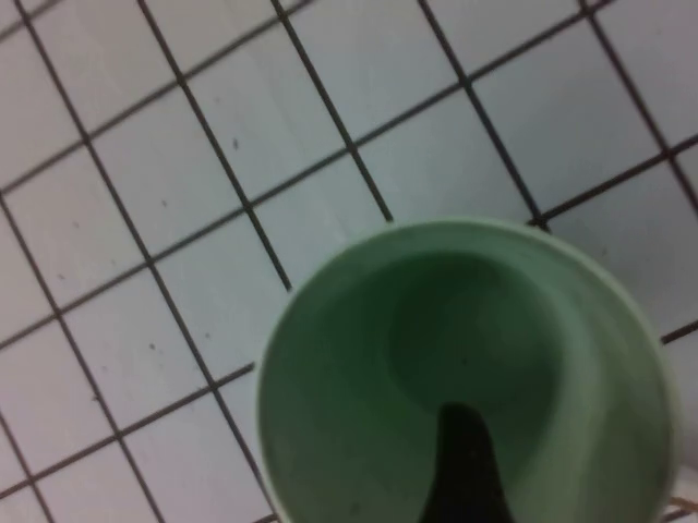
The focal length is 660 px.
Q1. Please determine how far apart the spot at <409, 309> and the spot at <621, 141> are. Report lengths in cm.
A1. ~8 cm

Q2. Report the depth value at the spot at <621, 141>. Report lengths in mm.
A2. ~208 mm

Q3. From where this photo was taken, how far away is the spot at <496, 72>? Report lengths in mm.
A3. ~214 mm

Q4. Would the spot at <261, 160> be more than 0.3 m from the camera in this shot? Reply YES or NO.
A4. NO

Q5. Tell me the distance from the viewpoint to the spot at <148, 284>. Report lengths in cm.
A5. ~24 cm

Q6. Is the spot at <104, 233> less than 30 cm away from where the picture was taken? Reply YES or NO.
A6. YES

